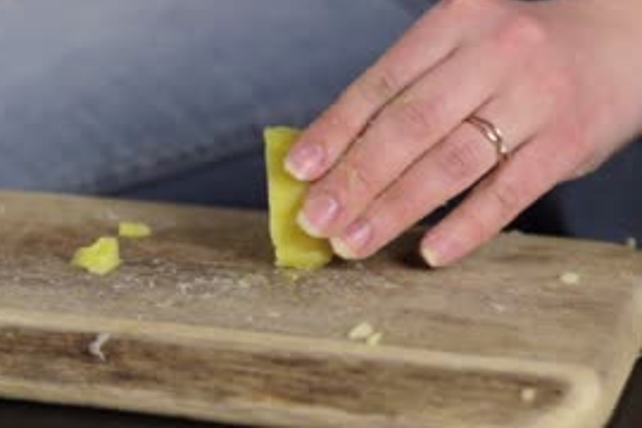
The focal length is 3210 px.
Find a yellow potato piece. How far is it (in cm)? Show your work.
Location: (288, 208)
Edges: (272, 129), (303, 267)
Size in the image = √((303 − 272)² + (267 − 129)²) = 141 px
True size ≈ 5.0 cm
Distance = focal length × true size / size in the image = 3210 × 5.0 / 141 = 113.8 cm
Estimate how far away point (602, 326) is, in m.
1.078
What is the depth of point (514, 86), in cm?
118.7
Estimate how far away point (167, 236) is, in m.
1.192
